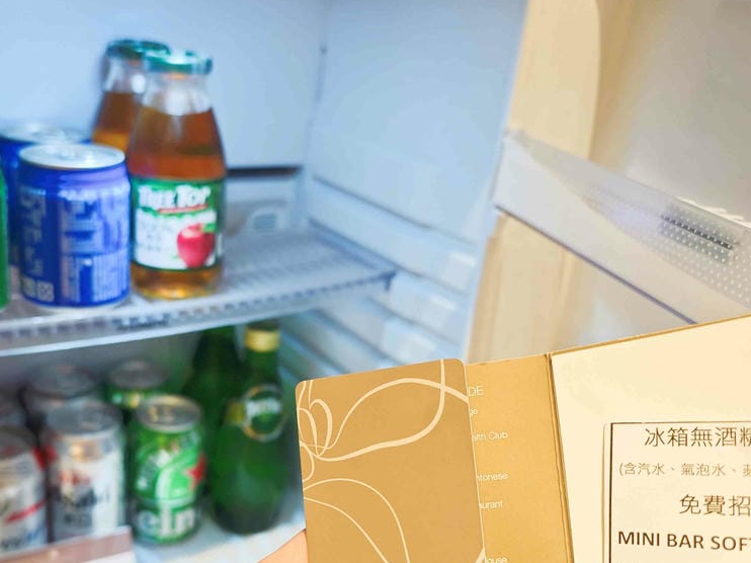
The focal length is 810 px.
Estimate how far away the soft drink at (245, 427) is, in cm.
73.4
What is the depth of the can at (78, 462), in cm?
70.5
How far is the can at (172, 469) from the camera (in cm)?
72.4
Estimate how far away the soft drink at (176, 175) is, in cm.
54.4
